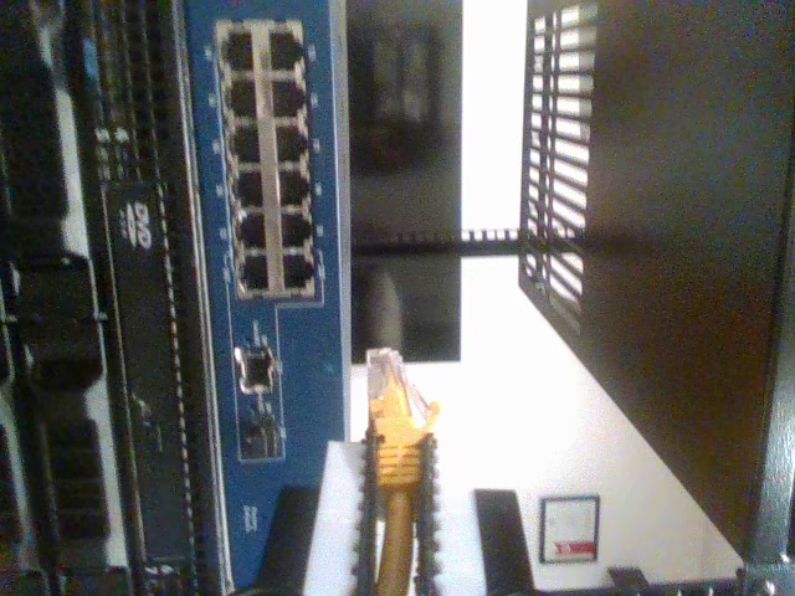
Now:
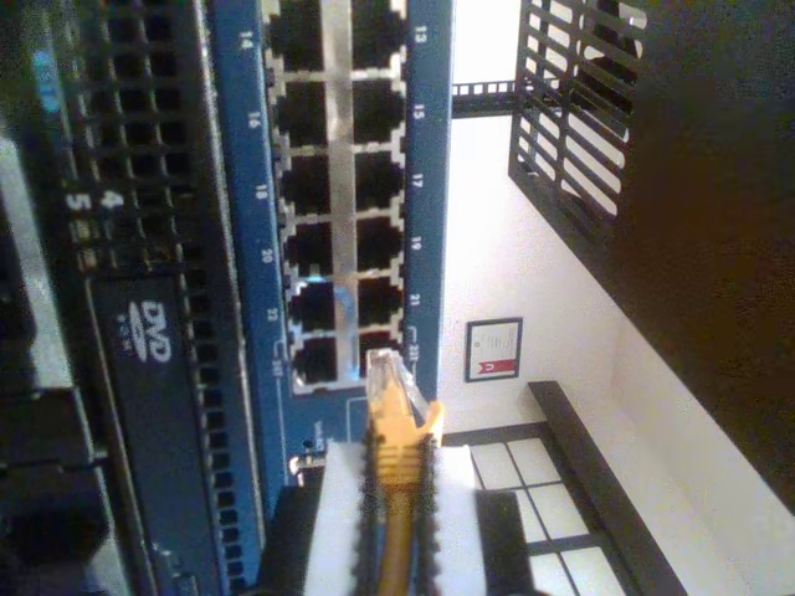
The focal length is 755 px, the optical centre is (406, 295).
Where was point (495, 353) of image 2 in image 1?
[571, 533]
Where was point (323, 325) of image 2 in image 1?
[258, 245]
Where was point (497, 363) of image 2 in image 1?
[574, 544]
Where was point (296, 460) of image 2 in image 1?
[240, 350]
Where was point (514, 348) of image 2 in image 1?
[592, 529]
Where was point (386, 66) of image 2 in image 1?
[292, 69]
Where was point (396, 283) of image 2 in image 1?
[307, 218]
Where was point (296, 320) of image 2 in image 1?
[239, 240]
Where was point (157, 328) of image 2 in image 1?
[143, 222]
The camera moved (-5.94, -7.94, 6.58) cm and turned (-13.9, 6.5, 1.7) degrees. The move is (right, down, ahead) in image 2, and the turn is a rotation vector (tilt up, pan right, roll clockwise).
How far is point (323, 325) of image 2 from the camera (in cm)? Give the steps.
Same point in image 1: (258, 245)
Lens distortion: small
With the camera's turn undone = (258, 245) rotated by (13.9, -6.5, -1.7) degrees = (152, 56)
Parallax in y = 56 - 325 = -269 px
Pixels from centre = 56 - 295 = -239 px
Depth = (focal length * move down - pixels from centre * move ahead) / parallax = (755 * (-7.94) - (-239) * 6.58) / (-269) = (-5994.7 - (-1572.62)) / (-269) = -4422.08 / (-269) = 16.4 cm
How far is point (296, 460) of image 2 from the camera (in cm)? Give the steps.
Same point in image 1: (240, 350)
Lens distortion: small
With the camera's turn undone = (240, 350) rotated by (13.9, -6.5, -1.7) degrees = (144, 171)
Parallax in y = 171 - 460 = -289 px
Pixels from centre = 171 - 295 = -124 px
Depth = (focal length * move down - pixels from centre * move ahead) / parallax = (755 * (-7.94) - (-124) * 6.58) / (-289) = (-5994.7 - (-815.92)) / (-289) = -5178.78 / (-289) = 17.9 cm
